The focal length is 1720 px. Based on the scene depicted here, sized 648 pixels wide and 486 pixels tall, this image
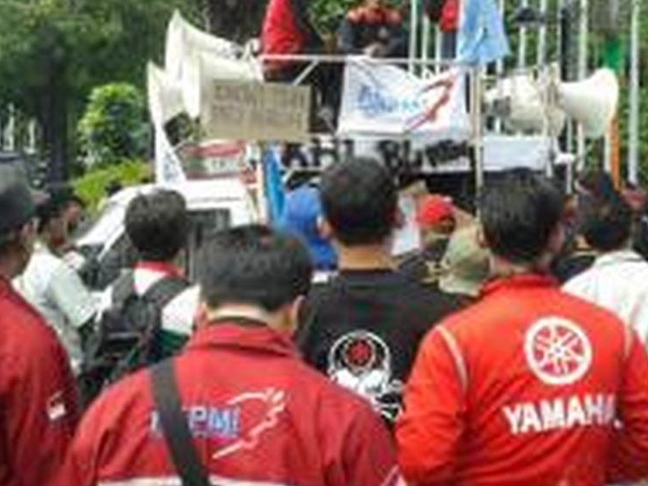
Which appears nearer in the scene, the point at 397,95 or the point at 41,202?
the point at 41,202

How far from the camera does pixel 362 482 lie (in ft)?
10.9

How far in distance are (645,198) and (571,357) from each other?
5142mm

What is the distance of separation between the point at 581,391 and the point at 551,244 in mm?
387

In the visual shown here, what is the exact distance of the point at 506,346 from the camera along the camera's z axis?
4.14 metres

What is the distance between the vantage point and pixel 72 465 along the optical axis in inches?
137

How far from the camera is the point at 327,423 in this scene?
335cm

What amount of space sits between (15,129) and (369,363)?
60465 mm

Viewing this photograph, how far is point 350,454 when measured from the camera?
10.9 feet

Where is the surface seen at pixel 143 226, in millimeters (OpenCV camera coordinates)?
(-629, -56, 6030)

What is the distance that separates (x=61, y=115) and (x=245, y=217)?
40.0 meters

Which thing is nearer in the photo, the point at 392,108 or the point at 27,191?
the point at 27,191

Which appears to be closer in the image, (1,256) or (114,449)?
(114,449)

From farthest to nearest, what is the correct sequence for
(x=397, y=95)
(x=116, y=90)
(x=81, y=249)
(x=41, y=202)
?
(x=116, y=90), (x=81, y=249), (x=397, y=95), (x=41, y=202)

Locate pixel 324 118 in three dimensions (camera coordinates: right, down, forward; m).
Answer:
(0.01, -0.77, 10.67)

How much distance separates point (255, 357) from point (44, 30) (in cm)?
4472

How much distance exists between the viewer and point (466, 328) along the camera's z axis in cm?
415

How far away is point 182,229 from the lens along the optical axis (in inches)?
240

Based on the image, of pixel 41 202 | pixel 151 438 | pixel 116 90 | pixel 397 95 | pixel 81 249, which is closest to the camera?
pixel 151 438

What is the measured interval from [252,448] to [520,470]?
1.06 metres

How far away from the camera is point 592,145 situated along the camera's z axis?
17805 mm

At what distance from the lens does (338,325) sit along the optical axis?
4.42 metres

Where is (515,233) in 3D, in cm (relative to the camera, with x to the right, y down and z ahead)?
(48, -2, 429)
